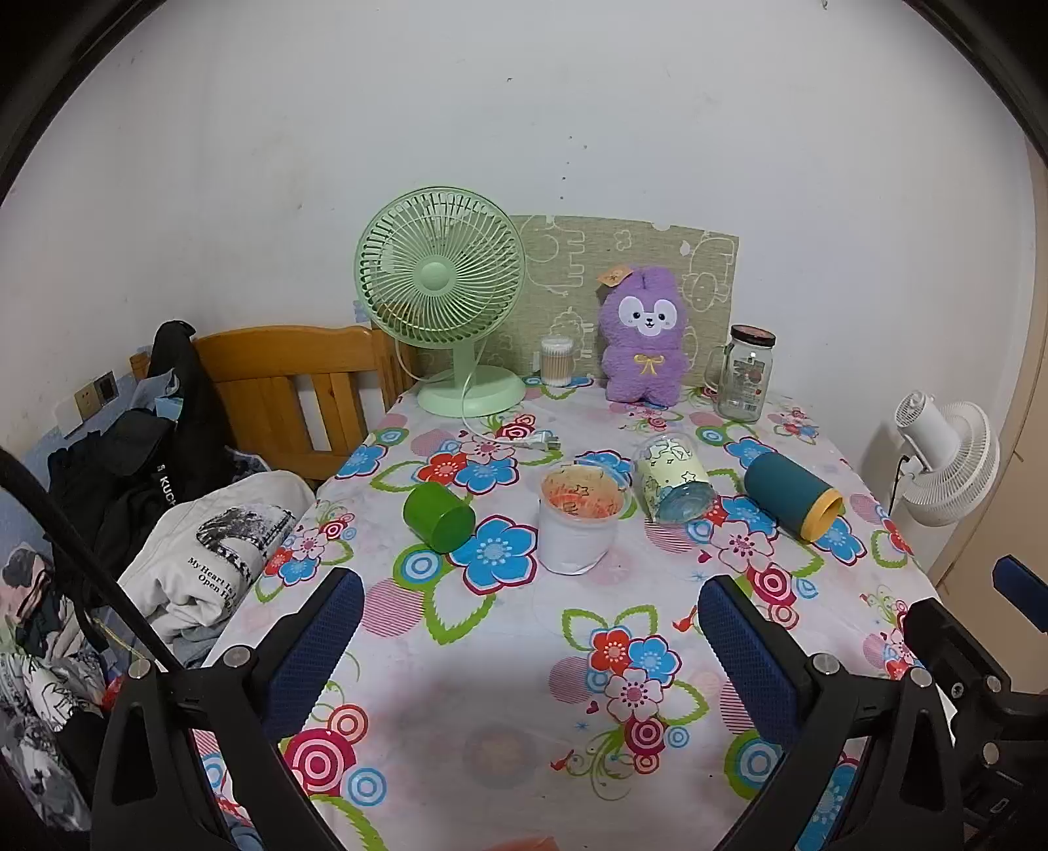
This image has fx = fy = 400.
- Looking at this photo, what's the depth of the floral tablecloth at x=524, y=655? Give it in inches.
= 10.5
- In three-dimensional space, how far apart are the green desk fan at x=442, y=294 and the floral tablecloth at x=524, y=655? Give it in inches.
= 15.7
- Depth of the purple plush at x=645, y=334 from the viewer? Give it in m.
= 0.567
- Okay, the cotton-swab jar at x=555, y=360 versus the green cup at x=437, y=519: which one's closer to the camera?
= green cup
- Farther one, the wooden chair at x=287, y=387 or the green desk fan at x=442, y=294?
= wooden chair
